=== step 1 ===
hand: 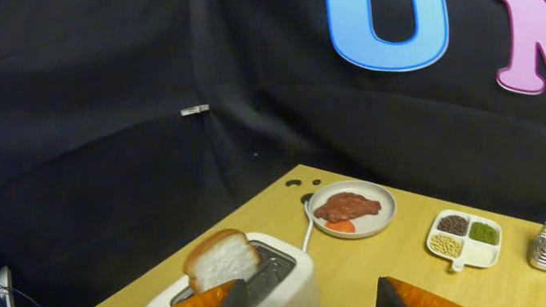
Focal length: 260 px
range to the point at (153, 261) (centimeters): 83.3
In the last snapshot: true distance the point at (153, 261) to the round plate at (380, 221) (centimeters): 80.1
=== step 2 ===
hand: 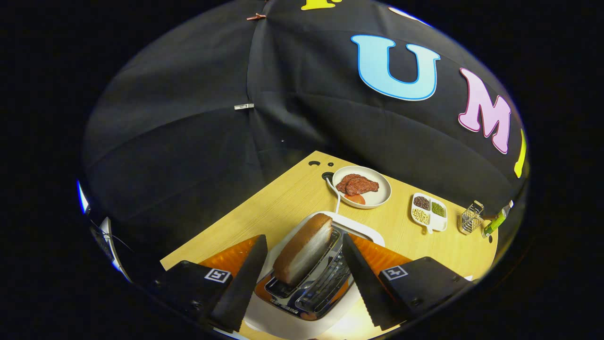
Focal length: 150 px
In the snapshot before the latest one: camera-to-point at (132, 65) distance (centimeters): 71.1
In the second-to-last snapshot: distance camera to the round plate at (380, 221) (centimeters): 54.0
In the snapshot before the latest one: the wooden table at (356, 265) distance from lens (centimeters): 43.7
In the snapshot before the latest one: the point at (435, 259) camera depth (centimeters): 40.1
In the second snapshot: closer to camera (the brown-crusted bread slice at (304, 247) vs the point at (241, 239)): brown-crusted bread slice at (304, 247)
